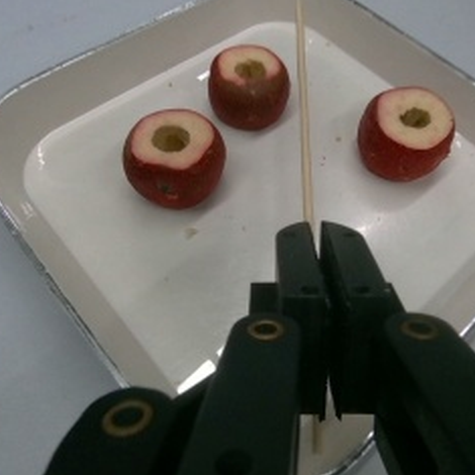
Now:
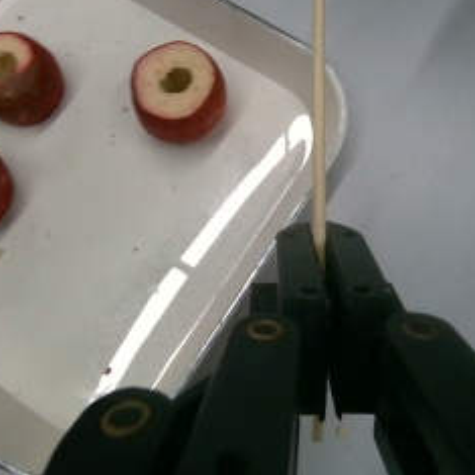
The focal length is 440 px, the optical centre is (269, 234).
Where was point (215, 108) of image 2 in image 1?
[443, 152]
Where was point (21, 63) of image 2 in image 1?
[269, 72]
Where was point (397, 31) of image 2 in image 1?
out of view
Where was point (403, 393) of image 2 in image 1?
on the gripper
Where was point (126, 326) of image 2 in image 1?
hidden
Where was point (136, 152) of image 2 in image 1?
[343, 178]
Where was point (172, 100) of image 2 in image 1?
[411, 132]
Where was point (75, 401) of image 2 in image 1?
hidden
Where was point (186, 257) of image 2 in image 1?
hidden
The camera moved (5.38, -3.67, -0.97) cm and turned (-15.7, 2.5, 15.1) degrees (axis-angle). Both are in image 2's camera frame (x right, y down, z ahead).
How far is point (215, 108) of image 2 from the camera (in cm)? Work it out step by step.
In image 1: (443, 152)
Lens distortion: small
With the camera's turn undone = (443, 152) rotated by (15.7, -2.5, -15.1) degrees = (392, -25)
Shift in x = 392 − 215 = 177 px
Pixels from centre = 392 − 269 = 123 px
Depth = (focal length × move right − pixels from centre × move ahead) / shift = (440 × 5.38 − 123 × (-0.97)) / 177 = (2367.2 − (-119.31)) / 177 = 2486.51 / 177 = 14.0 cm
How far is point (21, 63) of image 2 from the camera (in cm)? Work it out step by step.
In image 1: (269, 72)
Lens distortion: small
With the camera's turn undone = (269, 72) rotated by (15.7, -2.5, -15.1) degrees = (182, -74)
Shift in x = 182 − 21 = 161 px
Pixels from centre = 182 − 269 = -87 px
Depth = (focal length × move right − pixels from centre × move ahead) / shift = (440 × 5.38 − (-87) × (-0.97)) / 161 = (2367.2 − 84.39) / 161 = 2282.81 / 161 = 14.2 cm
